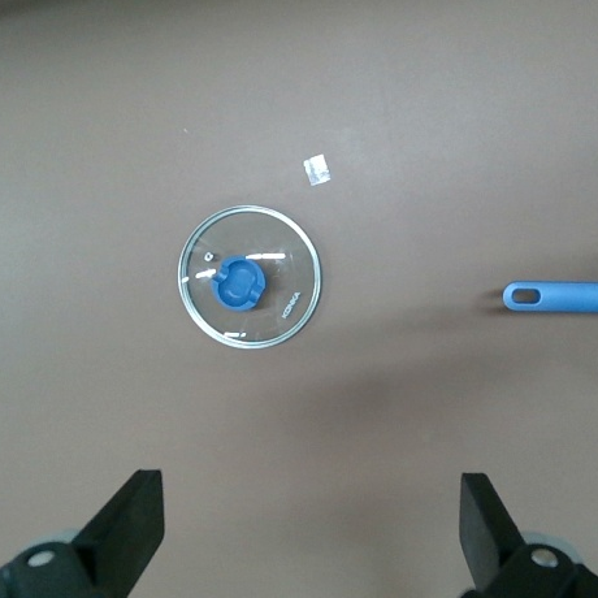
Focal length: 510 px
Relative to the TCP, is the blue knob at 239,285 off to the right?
no

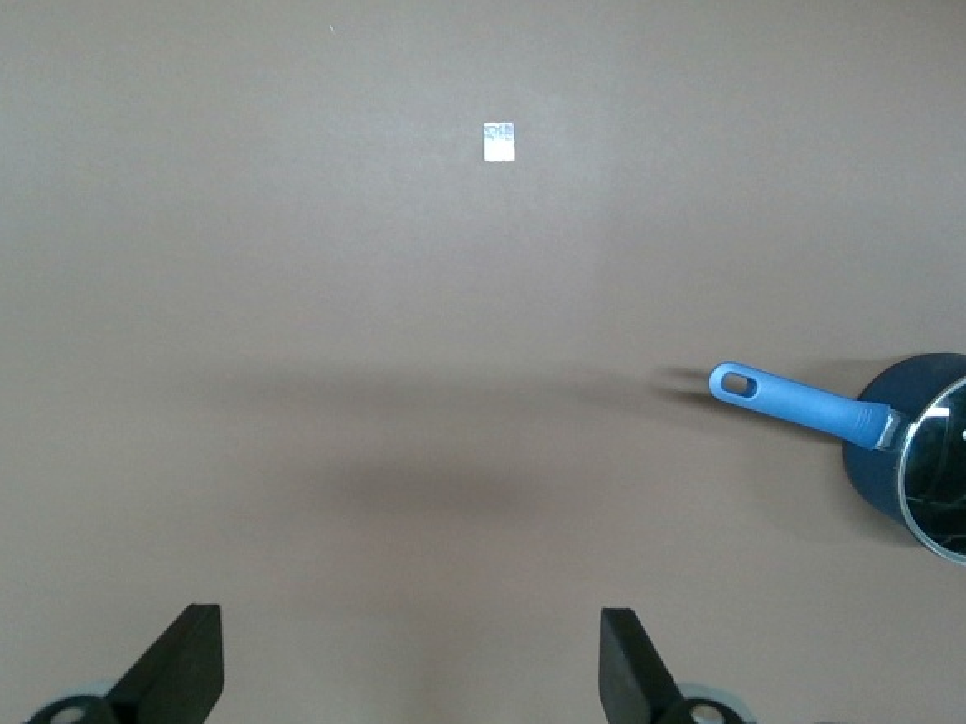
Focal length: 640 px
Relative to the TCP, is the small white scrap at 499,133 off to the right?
yes

